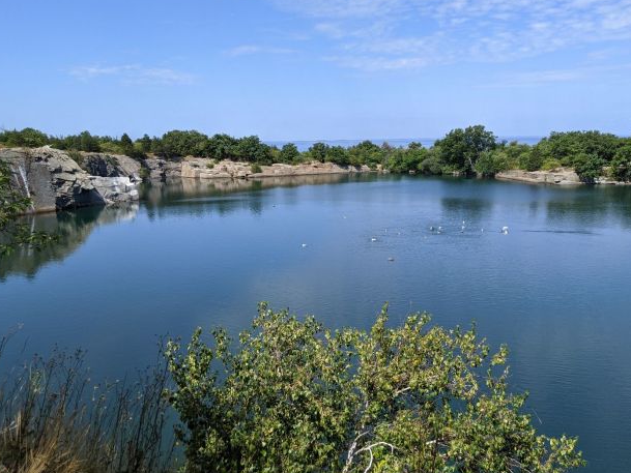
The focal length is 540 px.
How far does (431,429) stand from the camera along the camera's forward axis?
26.5 feet

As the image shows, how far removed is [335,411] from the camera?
26.7ft

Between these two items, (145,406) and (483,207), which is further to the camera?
(483,207)

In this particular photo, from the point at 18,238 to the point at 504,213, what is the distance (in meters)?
53.9

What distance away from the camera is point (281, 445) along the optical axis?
7.51 meters

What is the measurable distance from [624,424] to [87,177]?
62.5m

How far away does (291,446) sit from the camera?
7.33m

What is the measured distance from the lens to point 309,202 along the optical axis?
68923 millimetres

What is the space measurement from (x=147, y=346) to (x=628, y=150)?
3134 inches

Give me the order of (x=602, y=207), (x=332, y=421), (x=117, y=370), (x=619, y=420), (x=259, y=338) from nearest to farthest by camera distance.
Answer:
(x=332, y=421), (x=259, y=338), (x=619, y=420), (x=117, y=370), (x=602, y=207)

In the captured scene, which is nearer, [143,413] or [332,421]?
[143,413]

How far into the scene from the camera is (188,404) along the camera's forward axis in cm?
816

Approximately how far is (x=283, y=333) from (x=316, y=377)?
923 mm

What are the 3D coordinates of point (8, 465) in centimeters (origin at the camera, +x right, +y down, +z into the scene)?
(-321, 240, 568)

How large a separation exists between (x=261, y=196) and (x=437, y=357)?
68616 millimetres

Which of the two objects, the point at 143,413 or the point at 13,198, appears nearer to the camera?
the point at 143,413

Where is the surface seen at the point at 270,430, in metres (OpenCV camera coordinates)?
(-0.60, 2.60, 7.35)

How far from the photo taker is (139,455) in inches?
253

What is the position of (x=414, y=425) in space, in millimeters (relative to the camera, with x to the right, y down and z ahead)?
(1369, 2616, 7601)

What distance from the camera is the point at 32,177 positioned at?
55866mm

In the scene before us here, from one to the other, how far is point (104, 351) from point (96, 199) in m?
51.1

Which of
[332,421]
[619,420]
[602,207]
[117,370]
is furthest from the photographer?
[602,207]

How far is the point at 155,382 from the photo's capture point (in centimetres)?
747
